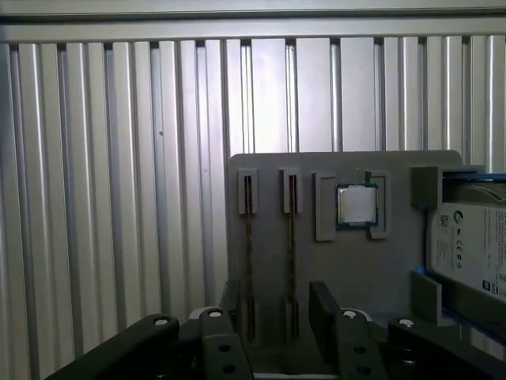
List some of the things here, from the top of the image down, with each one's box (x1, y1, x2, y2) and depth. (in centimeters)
- gray plastic holder: [228, 151, 463, 373], 27.4 cm
- computer processor chip: [336, 184, 378, 230], 26.0 cm

